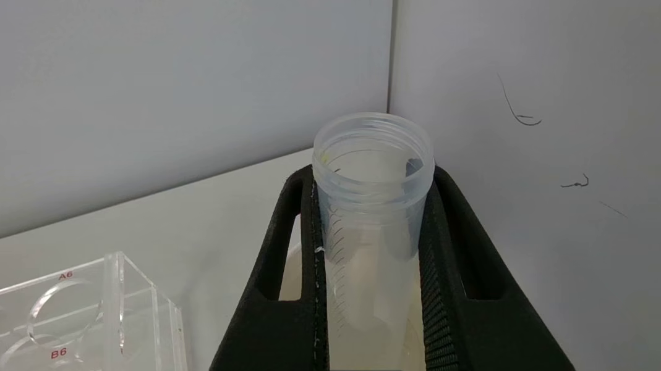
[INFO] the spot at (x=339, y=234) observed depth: 11 centimetres
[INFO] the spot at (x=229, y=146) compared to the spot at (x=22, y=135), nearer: The spot at (x=22, y=135)
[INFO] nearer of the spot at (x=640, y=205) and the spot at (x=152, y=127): The spot at (x=640, y=205)
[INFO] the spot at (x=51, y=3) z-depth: 21 centimetres
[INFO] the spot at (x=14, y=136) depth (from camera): 25 centimetres
